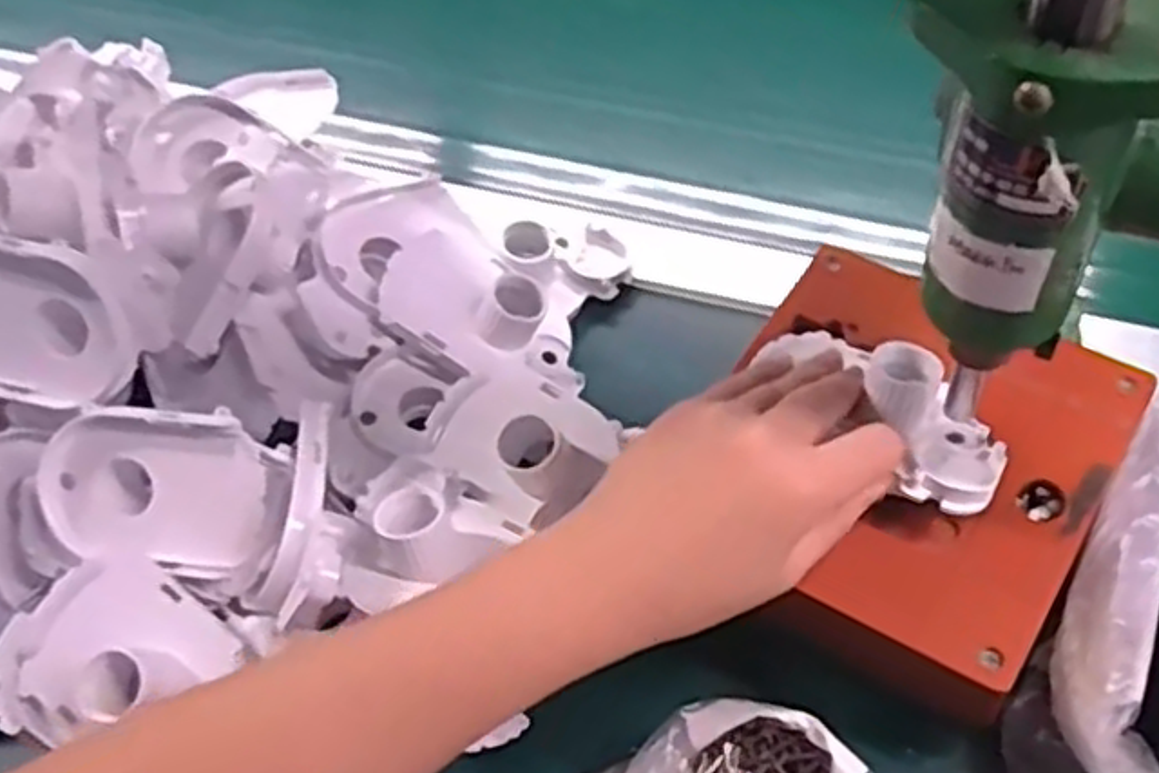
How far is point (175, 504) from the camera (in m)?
0.432
